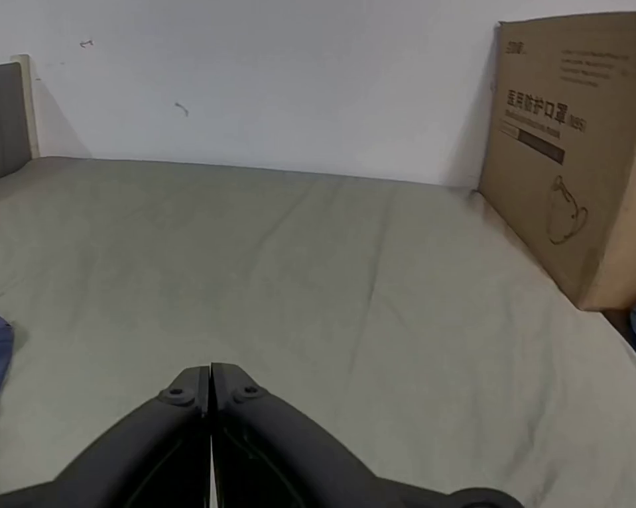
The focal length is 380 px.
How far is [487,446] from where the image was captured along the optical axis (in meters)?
0.35

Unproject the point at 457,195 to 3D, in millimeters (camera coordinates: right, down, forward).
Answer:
(401, -154, 1035)

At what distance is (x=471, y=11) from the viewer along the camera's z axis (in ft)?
2.89

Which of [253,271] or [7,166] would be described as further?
[7,166]

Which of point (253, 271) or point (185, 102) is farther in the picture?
point (185, 102)

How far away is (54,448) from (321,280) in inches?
16.98

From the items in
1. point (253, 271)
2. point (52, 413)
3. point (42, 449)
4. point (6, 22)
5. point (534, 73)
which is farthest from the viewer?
point (6, 22)

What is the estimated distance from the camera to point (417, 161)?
1.10m

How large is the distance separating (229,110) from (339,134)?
329 mm

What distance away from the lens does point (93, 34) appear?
0.89m

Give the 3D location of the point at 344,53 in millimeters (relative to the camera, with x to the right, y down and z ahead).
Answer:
(97, -543, 947)

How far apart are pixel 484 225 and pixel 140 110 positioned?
3.370 ft

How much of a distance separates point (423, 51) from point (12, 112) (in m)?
1.30

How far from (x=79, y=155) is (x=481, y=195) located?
1.32 m

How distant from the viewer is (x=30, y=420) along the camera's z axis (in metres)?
0.28

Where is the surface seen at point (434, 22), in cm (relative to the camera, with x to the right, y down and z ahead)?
(36.0, -61.5, 90.0)

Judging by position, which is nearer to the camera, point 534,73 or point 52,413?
point 52,413

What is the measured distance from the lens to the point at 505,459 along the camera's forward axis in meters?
0.34

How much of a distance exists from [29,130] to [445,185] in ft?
4.60

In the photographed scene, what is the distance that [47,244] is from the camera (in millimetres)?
565

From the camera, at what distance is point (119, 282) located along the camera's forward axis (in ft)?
1.67

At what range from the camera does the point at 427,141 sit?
1.07 meters

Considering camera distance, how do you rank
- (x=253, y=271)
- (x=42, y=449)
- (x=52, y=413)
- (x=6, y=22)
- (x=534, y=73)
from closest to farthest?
(x=42, y=449) → (x=52, y=413) → (x=253, y=271) → (x=534, y=73) → (x=6, y=22)
